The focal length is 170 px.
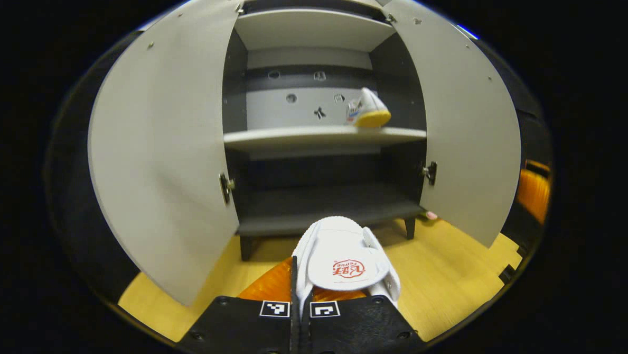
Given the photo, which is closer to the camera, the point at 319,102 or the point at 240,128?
the point at 240,128

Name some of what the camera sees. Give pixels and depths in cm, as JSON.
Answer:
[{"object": "shoe cabinet", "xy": [322, 135], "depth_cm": 28.8}, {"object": "yellow sole", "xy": [373, 120], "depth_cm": 25.9}, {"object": "bottom shelf", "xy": [328, 209], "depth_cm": 35.9}]

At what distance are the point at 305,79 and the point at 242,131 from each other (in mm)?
298

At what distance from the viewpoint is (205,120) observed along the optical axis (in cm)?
19.7

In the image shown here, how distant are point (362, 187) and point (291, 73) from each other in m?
0.49

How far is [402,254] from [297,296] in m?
0.36

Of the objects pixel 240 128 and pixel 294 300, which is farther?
pixel 240 128

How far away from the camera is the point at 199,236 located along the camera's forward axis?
0.533ft

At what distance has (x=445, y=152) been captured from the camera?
0.27 m

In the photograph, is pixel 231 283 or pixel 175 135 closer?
pixel 175 135

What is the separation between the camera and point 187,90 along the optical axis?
13.7cm

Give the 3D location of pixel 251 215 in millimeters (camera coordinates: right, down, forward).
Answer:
(-133, 92, 335)

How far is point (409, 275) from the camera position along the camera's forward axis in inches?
10.05

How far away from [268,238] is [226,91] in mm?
426

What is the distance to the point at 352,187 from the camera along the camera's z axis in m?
0.49

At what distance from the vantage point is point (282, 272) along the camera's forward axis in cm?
10.0

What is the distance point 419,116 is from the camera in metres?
0.34

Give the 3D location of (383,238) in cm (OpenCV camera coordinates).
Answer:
(18.8, 18.3, 39.9)
